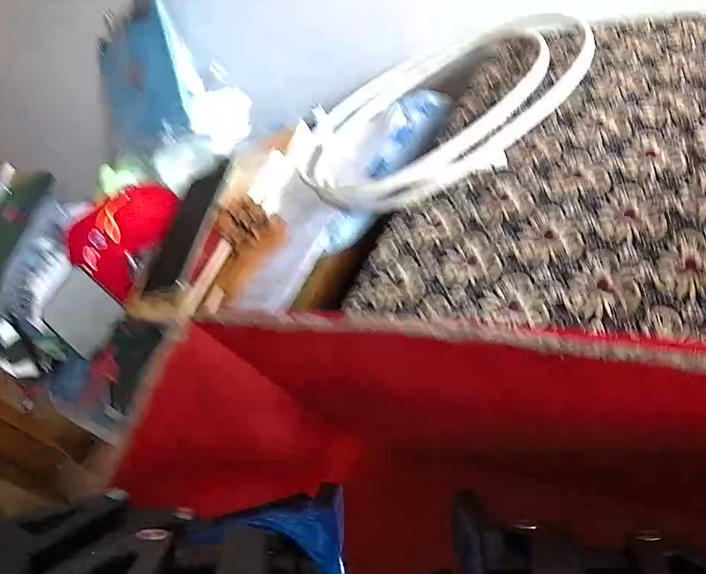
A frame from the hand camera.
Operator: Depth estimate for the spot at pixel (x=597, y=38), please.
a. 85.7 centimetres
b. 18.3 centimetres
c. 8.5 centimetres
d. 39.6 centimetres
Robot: d. 39.6 centimetres
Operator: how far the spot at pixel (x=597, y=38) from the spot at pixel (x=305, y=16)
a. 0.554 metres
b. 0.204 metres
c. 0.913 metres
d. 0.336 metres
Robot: d. 0.336 metres
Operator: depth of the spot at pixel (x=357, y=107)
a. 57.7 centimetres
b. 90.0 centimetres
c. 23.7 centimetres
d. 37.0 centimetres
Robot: a. 57.7 centimetres
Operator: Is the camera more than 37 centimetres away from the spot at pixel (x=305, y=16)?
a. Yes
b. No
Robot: a. Yes
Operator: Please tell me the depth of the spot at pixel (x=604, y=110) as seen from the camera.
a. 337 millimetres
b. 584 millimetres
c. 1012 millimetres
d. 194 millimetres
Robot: a. 337 millimetres
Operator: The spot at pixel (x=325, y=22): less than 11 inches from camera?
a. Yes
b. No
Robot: b. No
